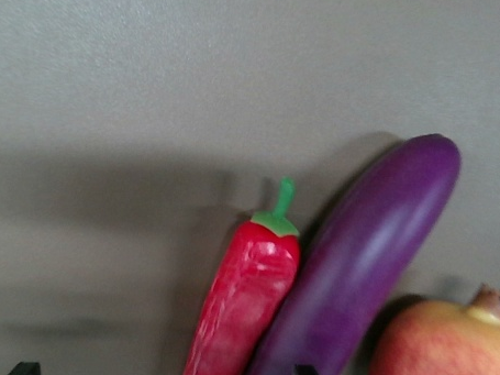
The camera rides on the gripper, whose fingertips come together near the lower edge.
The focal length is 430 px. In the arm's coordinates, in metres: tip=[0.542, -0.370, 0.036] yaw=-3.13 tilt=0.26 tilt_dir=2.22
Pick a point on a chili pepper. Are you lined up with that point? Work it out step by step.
Chili pepper: at (255, 274)
Where the gripper would land: (159, 320)
Gap right in the picture ~ 0.040 m
Gap up in the picture ~ 0.029 m
Picture right, in the arm's axes = (cos(yaw), sin(yaw)) = (cos(-3.13), sin(-3.13)) = (-1.000, -0.012)
Picture up, in the arm's axes = (-sin(yaw), cos(yaw)) = (0.012, -1.000)
Move = gap right * picture right + gap up * picture up = 0.040 * (-1.000, -0.012) + 0.029 * (0.012, -1.000) = (-0.040, -0.029) m
Target = tip + move = (0.542, -0.370) + (-0.040, -0.029) = (0.502, -0.399) m
Length of the move = sqrt((-0.040)**2 + (-0.029)**2) = 0.049 m
Lined up (within 0.02 m)? 0.049 >= 0.02, so no
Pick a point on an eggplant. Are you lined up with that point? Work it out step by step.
Eggplant: at (368, 240)
Where the gripper would land: (159, 320)
Gap right in the picture ~ 0.085 m
Gap up in the picture ~ 0.044 m
Picture right, in the arm's axes = (cos(yaw), sin(yaw)) = (cos(-3.13), sin(-3.13)) = (-1.000, -0.012)
Picture up, in the arm's axes = (-sin(yaw), cos(yaw)) = (0.012, -1.000)
Move = gap right * picture right + gap up * picture up = 0.085 * (-1.000, -0.012) + 0.044 * (0.012, -1.000) = (-0.084, -0.045) m
Target = tip + move = (0.542, -0.370) + (-0.084, -0.045) = (0.458, -0.415) m
Length of the move = sqrt((-0.084)**2 + (-0.045)**2) = 0.095 m
Lined up (within 0.02 m)? 0.095 >= 0.02, so no
